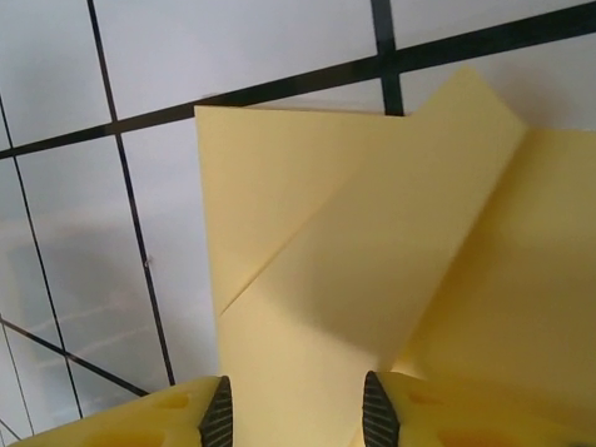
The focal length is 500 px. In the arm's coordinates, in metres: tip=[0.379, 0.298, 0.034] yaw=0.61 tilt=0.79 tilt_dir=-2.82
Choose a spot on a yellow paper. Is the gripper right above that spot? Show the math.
Yellow paper: pixel (328, 314)
Going straight down, the gripper lands at: (355, 362)
Error right in the image ~ -0.007 m
Error up in the image ~ 0.009 m
Image right, in the arm's axes = (cos(yaw), sin(yaw)) = (cos(0.61), sin(0.61)) = (0.820, 0.573)
Image up, in the arm's axes = (-sin(yaw), cos(yaw)) = (-0.573, 0.820)
Move = error right * image right + error up * image up = -0.007 * (0.820, 0.573) + 0.009 * (-0.573, 0.820) = (-0.011, 0.003) m
New position = tip + move = (0.379, 0.298) + (-0.011, 0.003) = (0.368, 0.301) m
Length of the move = sqrt((-0.011)**2 + 0.003**2) = 0.011 m
Lined up (within 0.02 m)? 0.011 < 0.02, so yes
